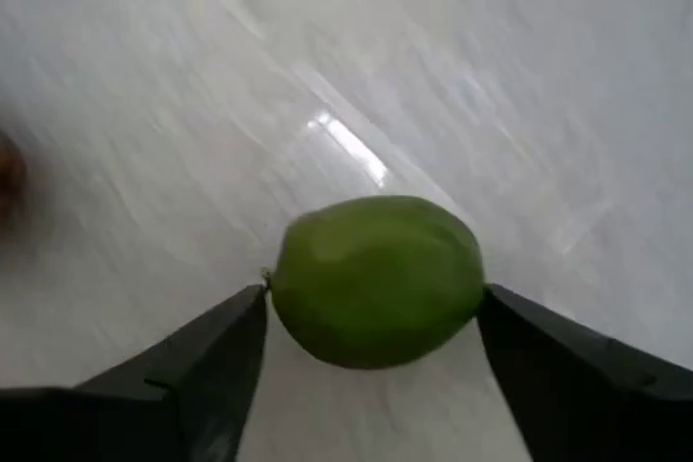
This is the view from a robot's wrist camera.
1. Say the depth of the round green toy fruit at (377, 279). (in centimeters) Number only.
9.2
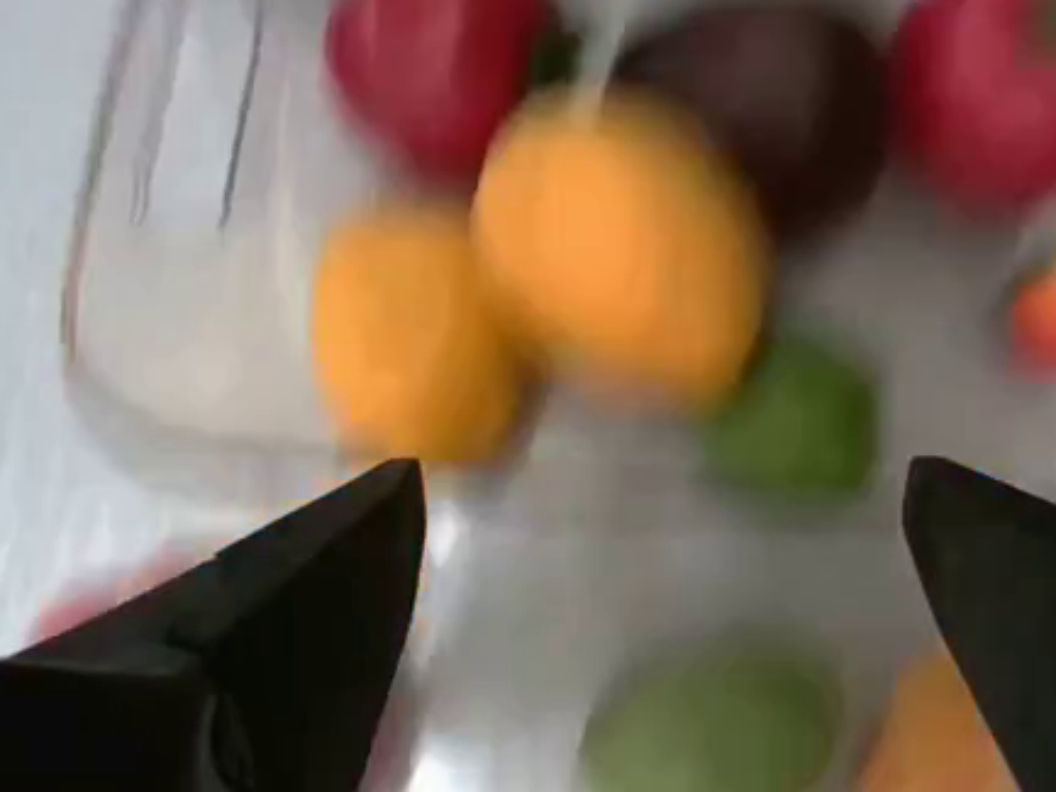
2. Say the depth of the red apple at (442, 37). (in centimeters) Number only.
18.9
